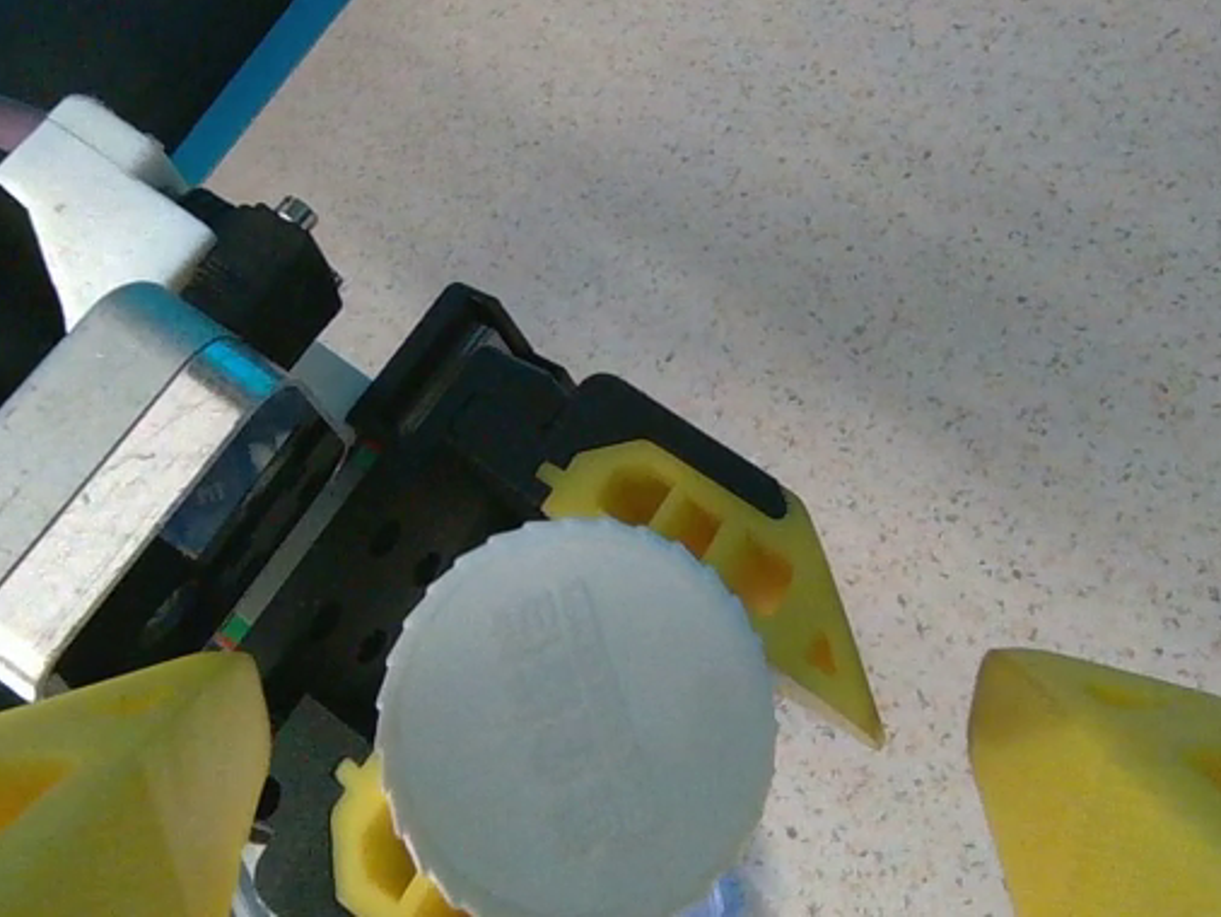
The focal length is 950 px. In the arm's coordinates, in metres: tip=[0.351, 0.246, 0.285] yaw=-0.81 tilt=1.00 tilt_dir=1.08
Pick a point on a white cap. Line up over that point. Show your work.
White cap: pixel (580, 701)
Where the gripper would land: (616, 698)
Offset right in the picture: about -0.001 m
Offset up in the picture: about 0.000 m
Picture right, in the arm's axes = (cos(yaw), sin(yaw)) = (cos(-0.81), sin(-0.81)) = (0.689, -0.724)
Picture up, in the arm's axes = (-sin(yaw), cos(yaw)) = (0.724, 0.689)
Move = offset right * picture right + offset up * picture up = -0.001 * (0.689, -0.724) + 0.000 * (0.724, 0.689) = (-0.001, 0.001) m
New position = tip + move = (0.351, 0.246) + (-0.001, 0.001) = (0.350, 0.247) m
Length of the move = sqrt((-0.001)^2 + 0.001^2) = 0.001 m
Lined up already (within 0.02 m)? 0.001 < 0.02, so yes
